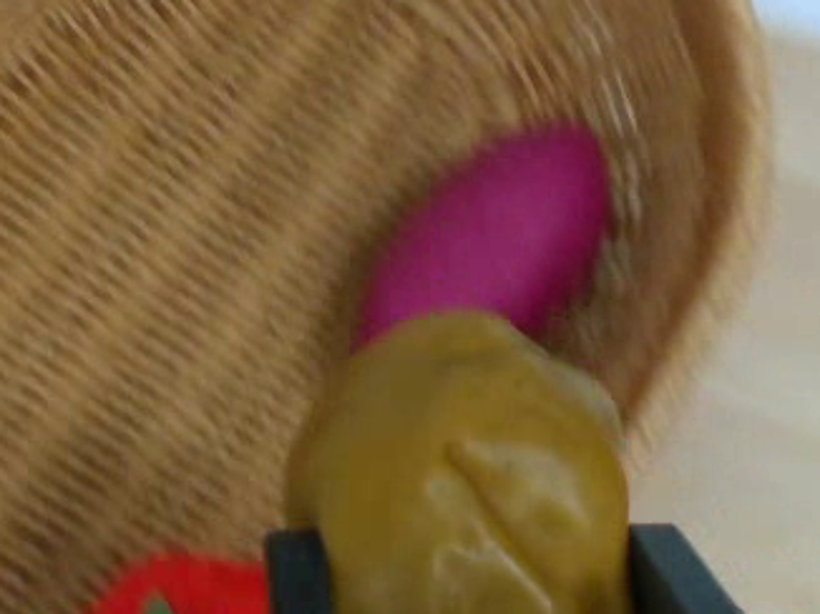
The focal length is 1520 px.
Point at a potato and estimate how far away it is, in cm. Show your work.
Position in the image: (484, 567)
Edge pixels: (334, 595), (625, 571)
Size in the image = √((625 - 334)² + (595 - 571)²) = 292 px
True size ≈ 3.6 cm
Depth = focal length × true size / size in the image = 1520 × 3.6 / 292 = 18.7 cm
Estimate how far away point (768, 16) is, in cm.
45.4
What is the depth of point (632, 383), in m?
0.358
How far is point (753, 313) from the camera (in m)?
0.428
